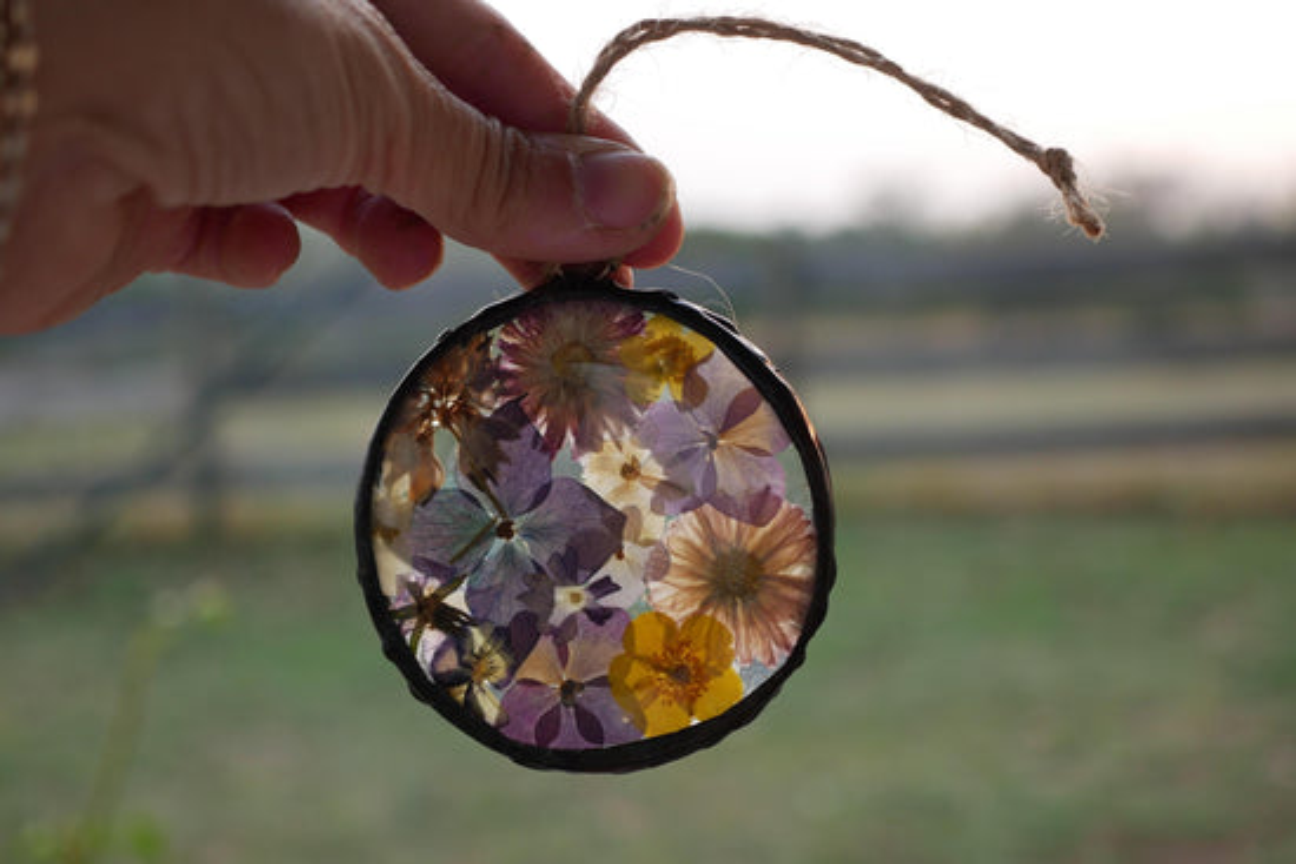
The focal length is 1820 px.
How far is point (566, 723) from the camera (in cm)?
29.7
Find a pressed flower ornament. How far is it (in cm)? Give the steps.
Location: (604, 507)
Edges: (491, 747), (837, 41)
Apparent span = sqrt((837 - 491)^2 + (747 - 41)^2) = 786 px
True span ≈ 12.9 cm
Distance from the camera = focal length * true span / apparent span = 1820 * 12.9 / 786 = 29.9 cm
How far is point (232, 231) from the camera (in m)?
0.335
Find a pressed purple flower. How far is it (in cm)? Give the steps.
Location: (514, 526)
Edges: (427, 559), (597, 495)
Apparent span = sqrt((597 - 427)^2 + (559 - 495)^2) = 182 px
True span ≈ 3.0 cm
Distance from the camera = focal length * true span / apparent span = 1820 * 3.0 / 182 = 30.0 cm
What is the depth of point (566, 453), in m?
0.299
